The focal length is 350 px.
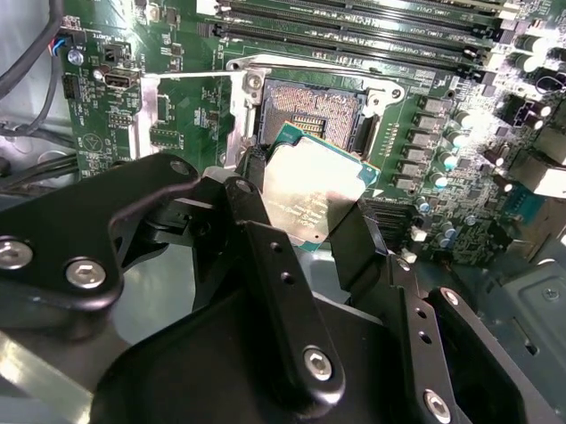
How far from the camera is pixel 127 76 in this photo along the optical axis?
18.8 centimetres

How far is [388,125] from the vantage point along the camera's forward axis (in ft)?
0.705

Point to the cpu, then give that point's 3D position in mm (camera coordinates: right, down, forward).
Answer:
(309, 199), at (11, -6, 151)

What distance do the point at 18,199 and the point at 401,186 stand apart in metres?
0.271

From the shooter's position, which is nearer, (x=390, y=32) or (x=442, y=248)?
(x=390, y=32)

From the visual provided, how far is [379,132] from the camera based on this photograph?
21.7cm

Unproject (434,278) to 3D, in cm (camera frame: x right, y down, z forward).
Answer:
(11.1, 4.9, 25.9)

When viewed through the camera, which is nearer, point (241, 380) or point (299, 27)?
point (241, 380)

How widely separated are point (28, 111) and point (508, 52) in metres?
0.291

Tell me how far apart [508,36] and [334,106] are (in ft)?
0.302

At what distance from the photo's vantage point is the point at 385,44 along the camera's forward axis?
0.189 m

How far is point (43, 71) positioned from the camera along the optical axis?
0.688 feet

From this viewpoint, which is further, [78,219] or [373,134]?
[373,134]

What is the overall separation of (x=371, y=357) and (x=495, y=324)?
18.4 centimetres

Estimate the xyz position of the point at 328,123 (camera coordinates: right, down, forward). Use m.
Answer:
(0.027, -0.053, 0.212)

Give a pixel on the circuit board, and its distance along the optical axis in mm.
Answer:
[180,115], 211 mm

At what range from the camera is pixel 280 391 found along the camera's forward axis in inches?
2.46

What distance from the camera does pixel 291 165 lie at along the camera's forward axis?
0.145m

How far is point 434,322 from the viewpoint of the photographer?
0.095 m
